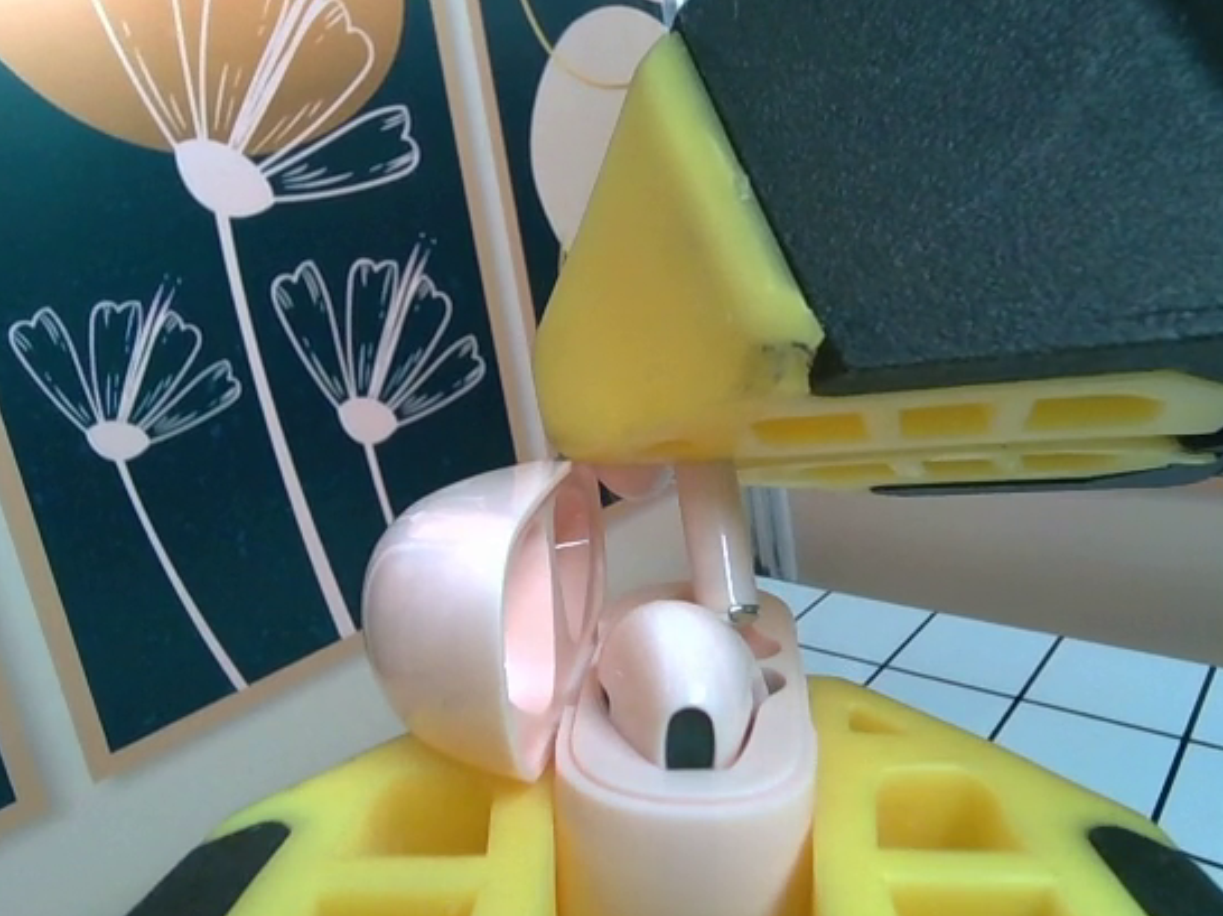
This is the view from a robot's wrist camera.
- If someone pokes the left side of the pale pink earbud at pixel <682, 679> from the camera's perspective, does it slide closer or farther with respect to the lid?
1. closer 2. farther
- 2. farther
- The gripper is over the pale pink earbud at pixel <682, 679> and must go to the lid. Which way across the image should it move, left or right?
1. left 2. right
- 1. left
